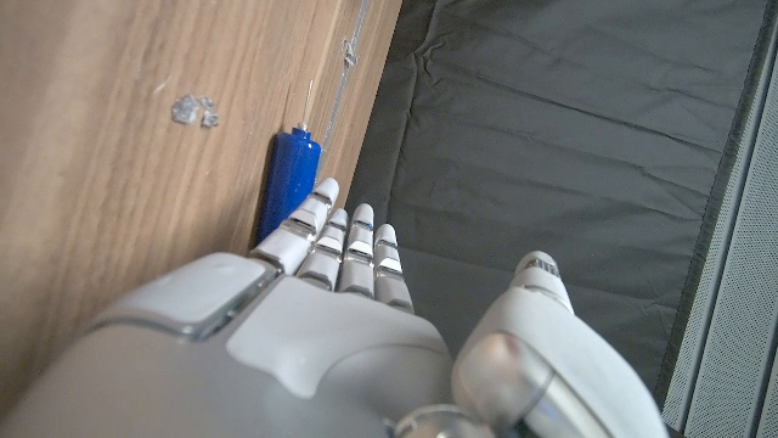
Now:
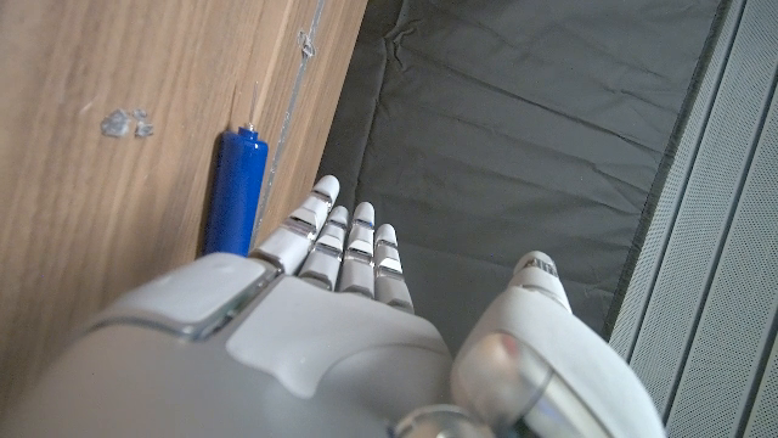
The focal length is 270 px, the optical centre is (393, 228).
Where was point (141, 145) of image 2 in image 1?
[206, 136]
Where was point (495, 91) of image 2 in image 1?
[529, 98]
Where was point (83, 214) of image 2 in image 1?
[149, 206]
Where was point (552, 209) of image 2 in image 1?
[598, 218]
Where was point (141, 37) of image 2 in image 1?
[213, 19]
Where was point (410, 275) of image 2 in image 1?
[446, 291]
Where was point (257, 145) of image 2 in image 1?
[310, 145]
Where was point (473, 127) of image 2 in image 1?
[507, 135]
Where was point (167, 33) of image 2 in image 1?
[235, 19]
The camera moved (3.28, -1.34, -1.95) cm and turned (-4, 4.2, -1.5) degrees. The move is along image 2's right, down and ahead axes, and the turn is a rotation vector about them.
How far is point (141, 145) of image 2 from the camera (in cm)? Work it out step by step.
In image 1: (206, 136)
Lens distortion: small
Corrected for the turn = (206, 136) rotated by (4, -4.2, 1.5) degrees = (172, 103)
Disparity in y = 103 − 145 = -42 px
Pixels from centre = 103 − 228 = -125 px
Depth = (focal length × move down − pixels from centre × move ahead) / disparity = (270 × (-1.34) − (-125) × (-1.95)) / (-42) = (-361.8 − 243.75) / (-42) = -605.55 / (-42) = 14.4 cm
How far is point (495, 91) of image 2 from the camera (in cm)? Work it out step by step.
In image 1: (529, 98)
Lens distortion: small, but non-square pixels can throw off triangulation
Estimated depth ≈ 63.8 cm
